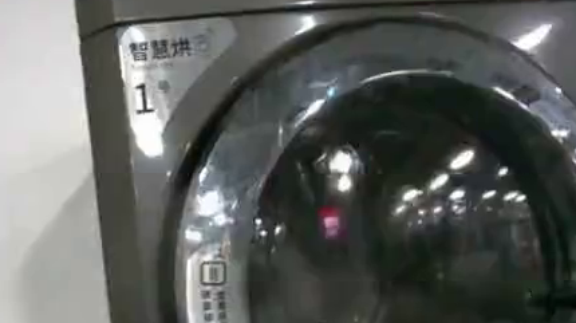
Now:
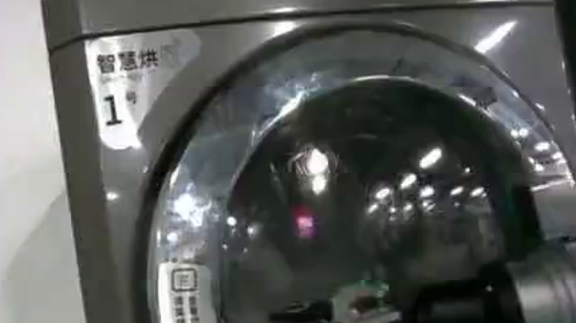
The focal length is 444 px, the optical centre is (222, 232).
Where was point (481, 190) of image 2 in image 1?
[515, 194]
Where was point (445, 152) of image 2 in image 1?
[479, 152]
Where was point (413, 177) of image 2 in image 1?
[444, 179]
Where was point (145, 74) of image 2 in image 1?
[177, 63]
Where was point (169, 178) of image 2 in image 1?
[198, 172]
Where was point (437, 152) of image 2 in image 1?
[470, 152]
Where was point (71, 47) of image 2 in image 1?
[104, 35]
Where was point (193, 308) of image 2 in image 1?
[222, 303]
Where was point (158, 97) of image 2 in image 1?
[190, 87]
